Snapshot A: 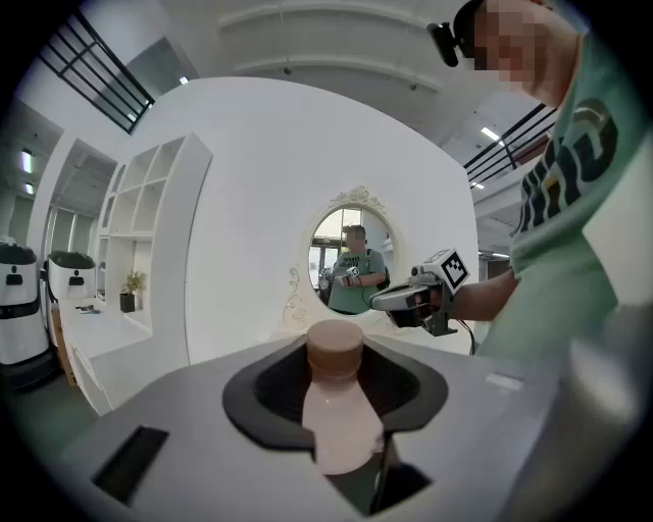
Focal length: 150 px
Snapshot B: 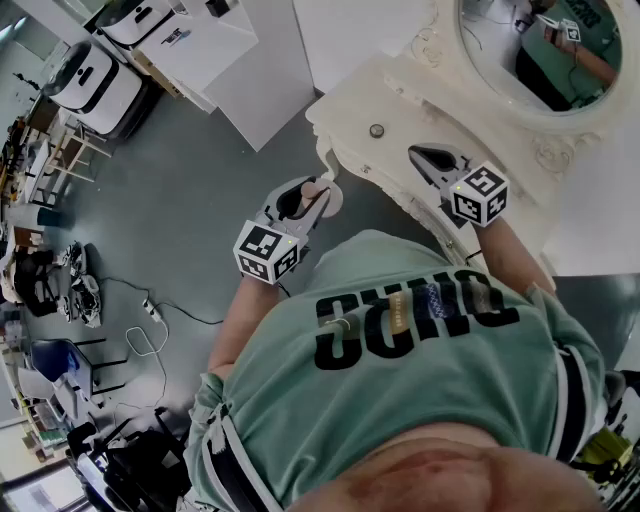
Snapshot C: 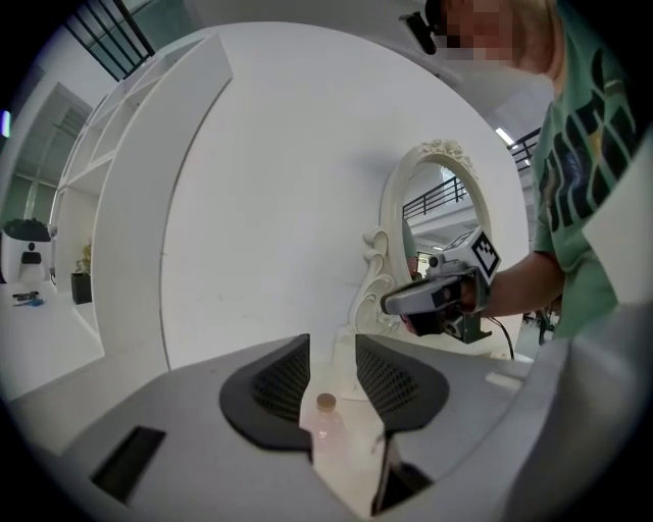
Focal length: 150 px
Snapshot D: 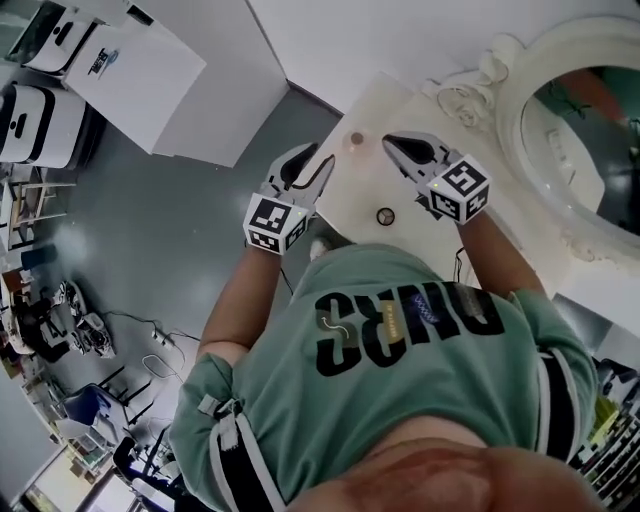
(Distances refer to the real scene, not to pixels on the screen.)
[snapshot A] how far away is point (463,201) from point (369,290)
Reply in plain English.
Measured point to point, point (369,290) and point (463,201) are 93.9 cm apart.
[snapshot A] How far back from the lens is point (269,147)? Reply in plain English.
Seen from the camera, point (269,147) lies at a depth of 82.9 cm.
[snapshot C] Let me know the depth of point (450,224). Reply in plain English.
The depth of point (450,224) is 316.6 cm.
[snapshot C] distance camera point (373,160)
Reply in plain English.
The z-distance from the camera to point (373,160) is 44.8 cm.
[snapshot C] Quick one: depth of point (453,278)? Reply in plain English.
Looking through the camera, point (453,278) is about 17.3 cm away.
